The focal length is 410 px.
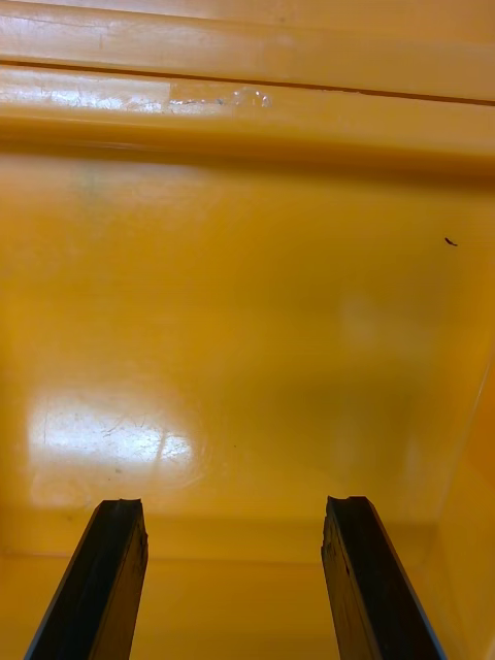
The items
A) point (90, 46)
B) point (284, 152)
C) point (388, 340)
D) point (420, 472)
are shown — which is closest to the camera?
point (90, 46)

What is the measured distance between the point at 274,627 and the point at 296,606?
1.9 centimetres

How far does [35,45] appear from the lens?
0.121 meters

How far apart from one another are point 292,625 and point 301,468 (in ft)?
0.321

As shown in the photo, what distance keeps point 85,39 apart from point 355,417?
22.1 centimetres

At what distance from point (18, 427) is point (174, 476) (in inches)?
3.91

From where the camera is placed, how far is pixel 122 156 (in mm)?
190

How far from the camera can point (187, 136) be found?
0.138 metres

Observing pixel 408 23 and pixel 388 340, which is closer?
pixel 408 23

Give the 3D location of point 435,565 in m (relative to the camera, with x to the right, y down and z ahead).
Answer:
(0.137, 0.170, 0.276)

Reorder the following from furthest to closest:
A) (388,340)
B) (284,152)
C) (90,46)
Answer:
(388,340) > (284,152) > (90,46)

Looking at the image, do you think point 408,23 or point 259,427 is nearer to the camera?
point 408,23

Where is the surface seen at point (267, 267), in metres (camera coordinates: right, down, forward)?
(0.015, -0.027, 0.210)

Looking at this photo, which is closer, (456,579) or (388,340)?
(388,340)

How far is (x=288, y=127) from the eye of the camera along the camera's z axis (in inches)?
5.08

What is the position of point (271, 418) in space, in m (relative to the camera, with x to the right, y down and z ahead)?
(0.020, 0.058, 0.242)

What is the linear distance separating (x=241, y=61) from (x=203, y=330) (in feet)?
0.431

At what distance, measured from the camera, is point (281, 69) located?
0.123m

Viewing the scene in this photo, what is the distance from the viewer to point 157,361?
0.745 feet

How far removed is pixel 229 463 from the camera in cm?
25.3

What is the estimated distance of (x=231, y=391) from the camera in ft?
0.771

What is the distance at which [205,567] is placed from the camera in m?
0.279
